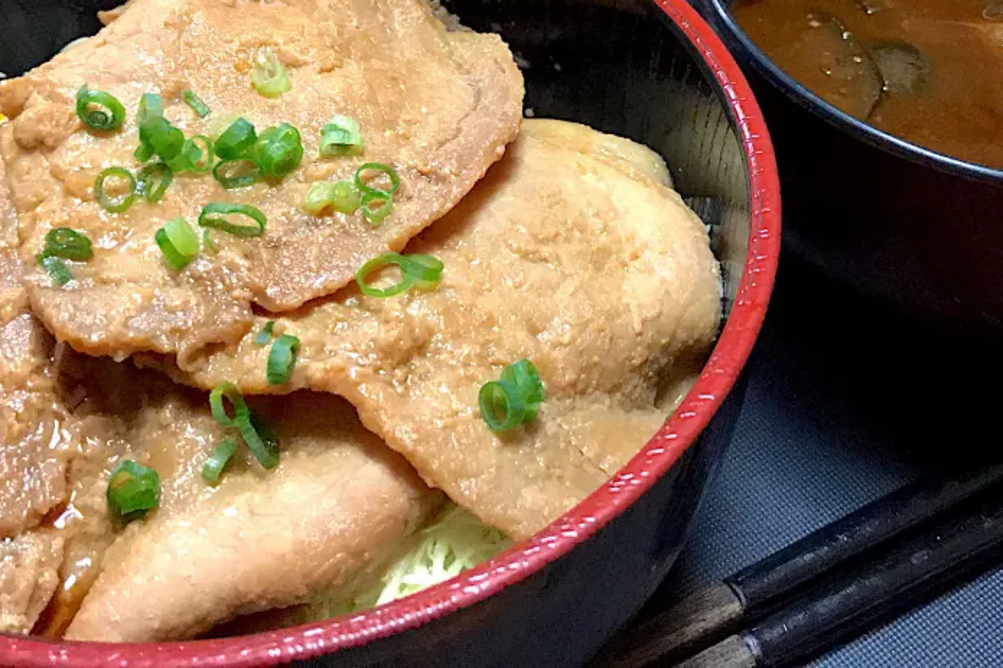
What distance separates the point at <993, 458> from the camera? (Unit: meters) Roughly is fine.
About 0.35 meters.

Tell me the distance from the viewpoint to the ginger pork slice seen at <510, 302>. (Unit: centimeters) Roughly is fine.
About 31 centimeters.

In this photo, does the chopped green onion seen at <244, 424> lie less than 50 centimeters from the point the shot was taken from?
Yes.

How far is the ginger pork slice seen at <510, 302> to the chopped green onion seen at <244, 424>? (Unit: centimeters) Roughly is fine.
About 5 centimeters.

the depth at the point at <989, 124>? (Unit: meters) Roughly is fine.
About 0.37 meters.

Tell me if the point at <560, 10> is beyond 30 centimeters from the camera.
Yes.

